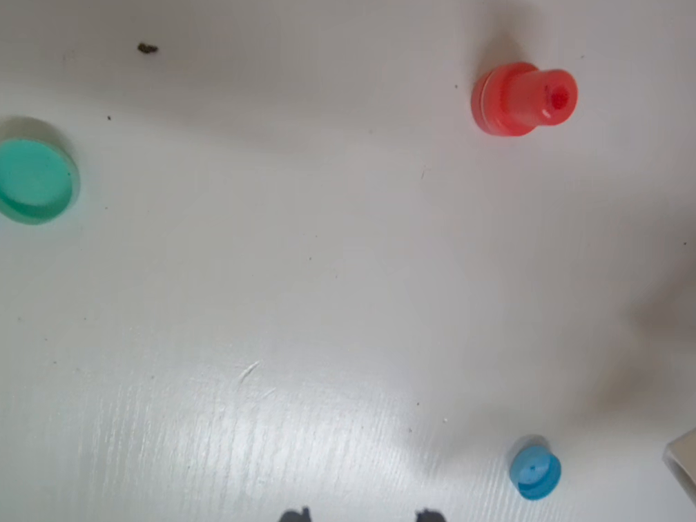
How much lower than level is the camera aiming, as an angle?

around 72 deg

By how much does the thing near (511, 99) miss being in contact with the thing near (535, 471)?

around 5.9 inches

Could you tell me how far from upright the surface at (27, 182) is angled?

around 83 deg

